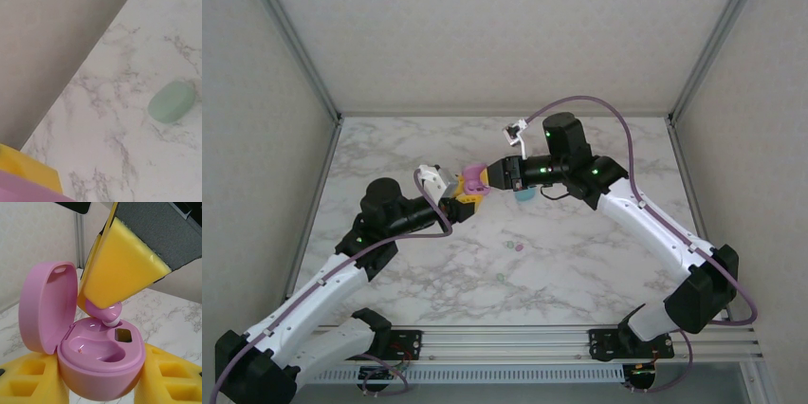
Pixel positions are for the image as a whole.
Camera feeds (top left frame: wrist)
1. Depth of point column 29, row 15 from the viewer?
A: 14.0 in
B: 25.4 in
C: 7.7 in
B
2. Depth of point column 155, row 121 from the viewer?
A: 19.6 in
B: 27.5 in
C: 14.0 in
A
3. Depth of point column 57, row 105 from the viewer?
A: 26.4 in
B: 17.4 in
A
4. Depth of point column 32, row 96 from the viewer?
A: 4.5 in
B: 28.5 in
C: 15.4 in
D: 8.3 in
B
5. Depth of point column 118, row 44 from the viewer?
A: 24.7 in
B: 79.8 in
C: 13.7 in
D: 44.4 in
A
